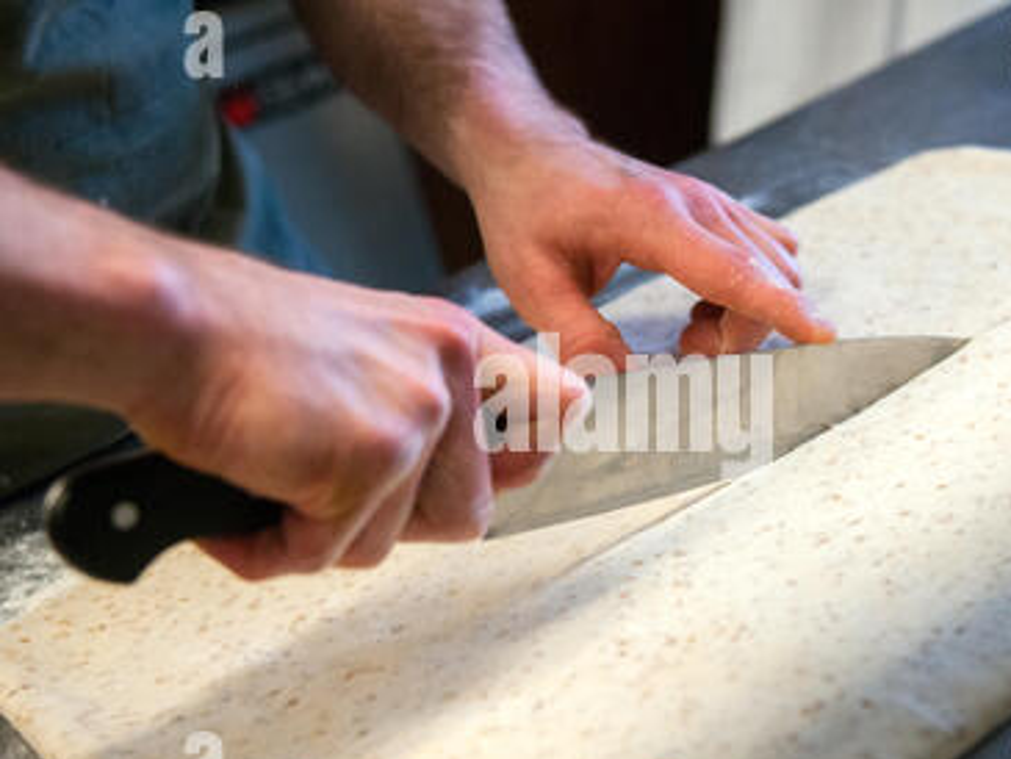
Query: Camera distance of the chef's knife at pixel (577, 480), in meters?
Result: 0.596 meters
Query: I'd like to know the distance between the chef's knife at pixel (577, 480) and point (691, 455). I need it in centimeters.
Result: 4.4 centimeters
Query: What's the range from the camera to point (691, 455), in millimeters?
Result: 613 millimeters
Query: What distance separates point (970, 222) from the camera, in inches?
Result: 29.5 inches
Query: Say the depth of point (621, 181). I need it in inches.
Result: 27.0 inches
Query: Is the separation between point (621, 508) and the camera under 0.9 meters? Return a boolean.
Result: True
